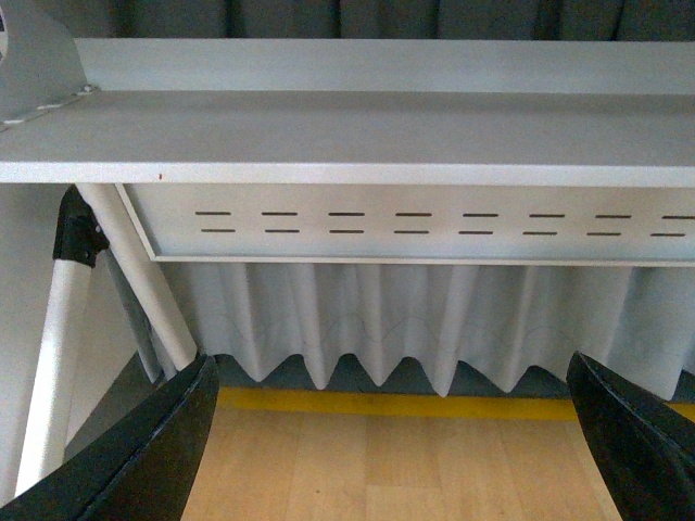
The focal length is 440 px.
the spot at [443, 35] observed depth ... 54 centimeters
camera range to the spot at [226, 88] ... 55 centimeters
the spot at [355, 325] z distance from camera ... 74 centimeters
